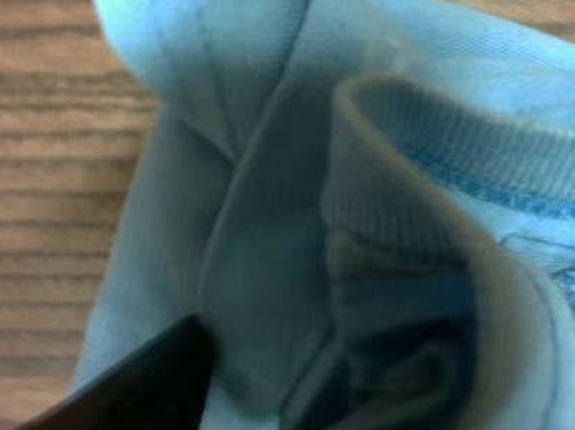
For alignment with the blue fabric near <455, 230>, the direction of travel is right.
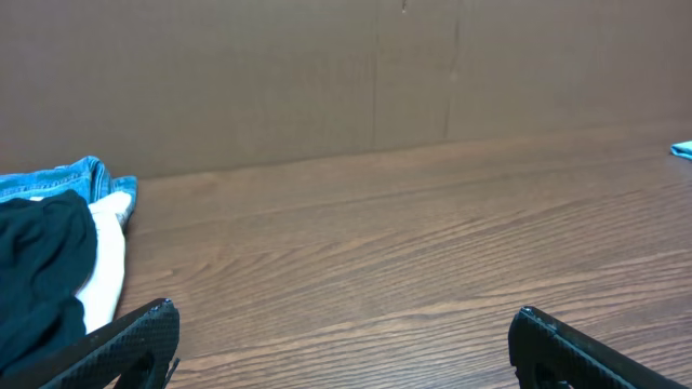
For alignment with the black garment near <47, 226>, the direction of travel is left.
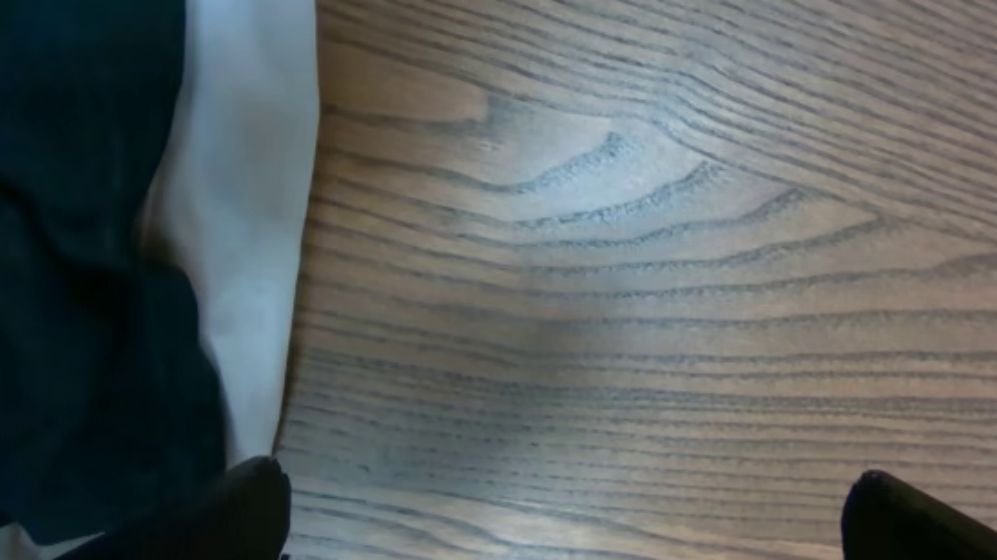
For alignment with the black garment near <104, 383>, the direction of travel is left.
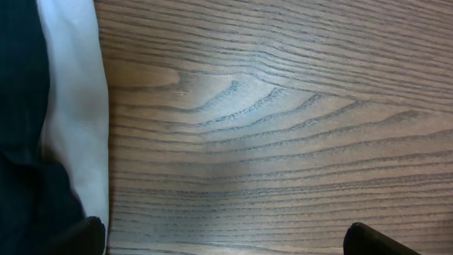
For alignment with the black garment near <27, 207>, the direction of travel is left.
